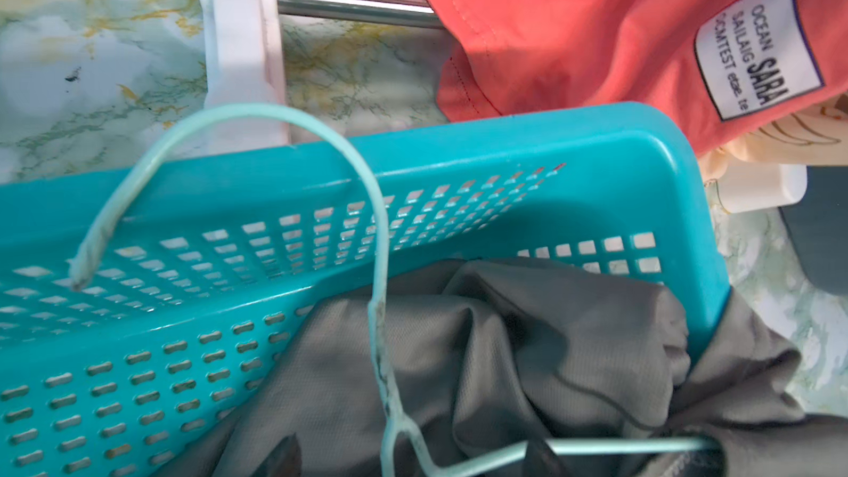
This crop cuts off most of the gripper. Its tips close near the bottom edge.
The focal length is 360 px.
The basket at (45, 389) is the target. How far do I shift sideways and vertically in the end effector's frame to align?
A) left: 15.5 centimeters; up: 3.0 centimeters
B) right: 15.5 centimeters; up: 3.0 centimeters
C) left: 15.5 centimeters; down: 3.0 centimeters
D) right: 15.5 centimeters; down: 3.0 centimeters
C)

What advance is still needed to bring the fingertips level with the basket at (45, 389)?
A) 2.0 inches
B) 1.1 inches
A)

